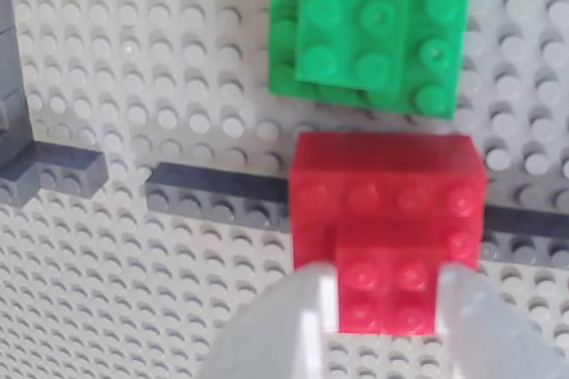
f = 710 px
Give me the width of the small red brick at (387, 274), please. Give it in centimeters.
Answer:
3.4 centimeters
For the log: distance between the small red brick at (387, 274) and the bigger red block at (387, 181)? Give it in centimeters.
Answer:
1.6 centimeters
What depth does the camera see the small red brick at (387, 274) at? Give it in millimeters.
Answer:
116 millimeters
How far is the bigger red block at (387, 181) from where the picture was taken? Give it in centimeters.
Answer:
12.0 centimeters
